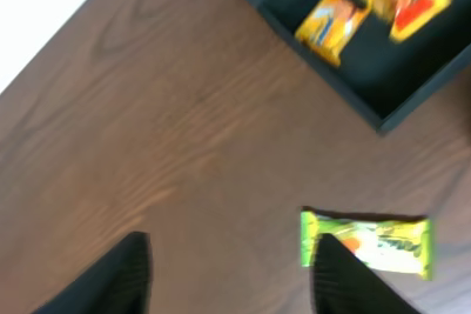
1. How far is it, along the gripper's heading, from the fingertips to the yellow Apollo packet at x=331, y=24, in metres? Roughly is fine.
Projected onto the approach axis, the distance from the fingertips to the yellow Apollo packet at x=331, y=24 comes to 0.35 metres.
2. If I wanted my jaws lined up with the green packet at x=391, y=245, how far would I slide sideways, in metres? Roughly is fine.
Measured sideways from the fingers, the position of the green packet at x=391, y=245 is 0.16 metres to the right.
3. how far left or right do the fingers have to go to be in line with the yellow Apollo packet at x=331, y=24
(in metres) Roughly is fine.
Compared with the fingertips, the yellow Apollo packet at x=331, y=24 sits off to the side by 0.11 metres to the right.
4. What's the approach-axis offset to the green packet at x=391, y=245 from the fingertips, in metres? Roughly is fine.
Looking down the gripper's axis, the fingertips are behind the green packet at x=391, y=245 by 0.21 metres.
